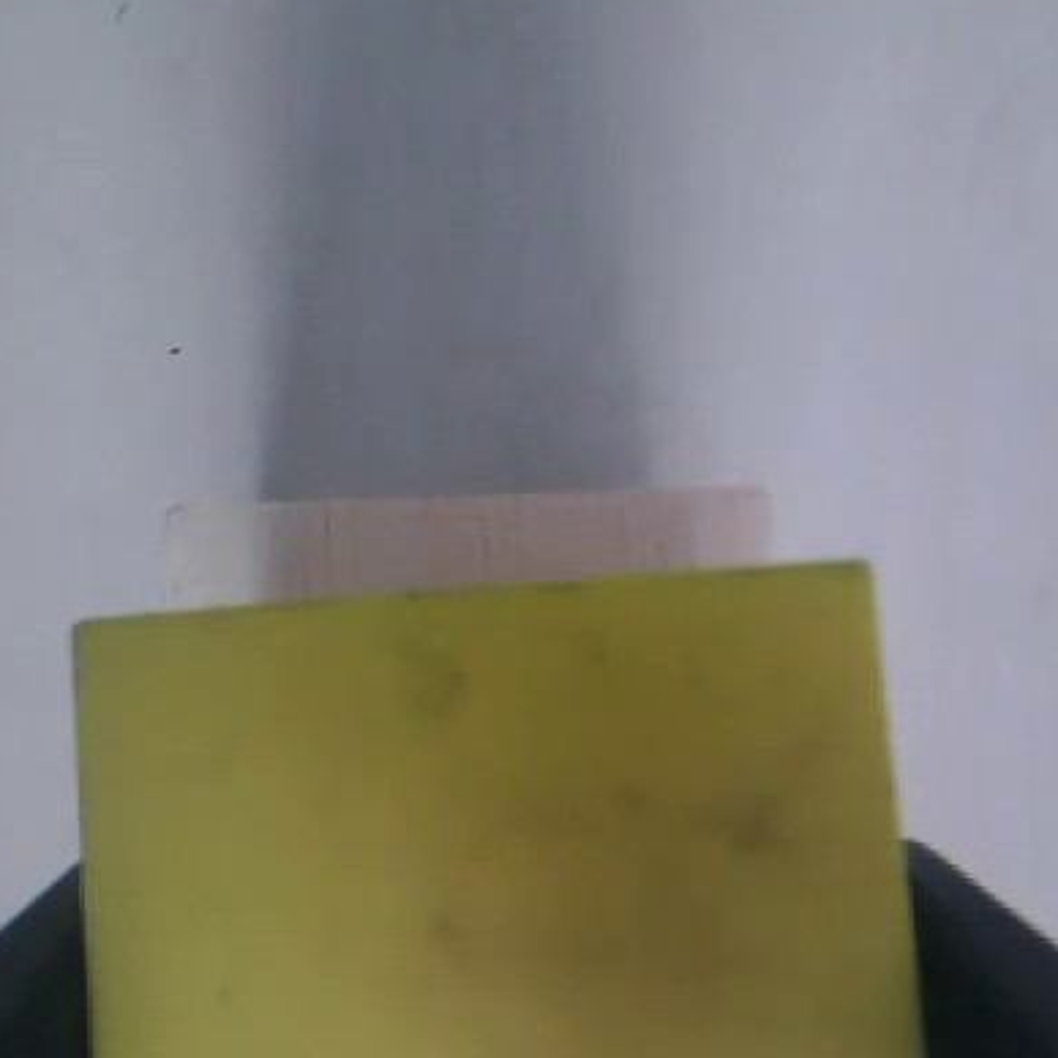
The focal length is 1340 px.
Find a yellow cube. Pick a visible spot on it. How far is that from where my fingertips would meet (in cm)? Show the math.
Where the fingertips would meet: at (507, 948), depth: about 12.0 cm
Yellow cube: at (494, 925), depth: about 9.7 cm
Forward = object depth - fingertip depth = 9.7 - 12.0 = -2.3 cm
Right of the fingertips: about -0.1 cm
Down from the fingertips: about -0.8 cm
Distance = sqrt(forward^2 + right^2 + down^2) = sqrt((-2.3)^2 + (-0.1)^2 + (-0.8)^2) = 2.4 cm
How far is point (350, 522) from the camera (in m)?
0.17
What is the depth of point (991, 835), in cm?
24.9
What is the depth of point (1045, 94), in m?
0.27
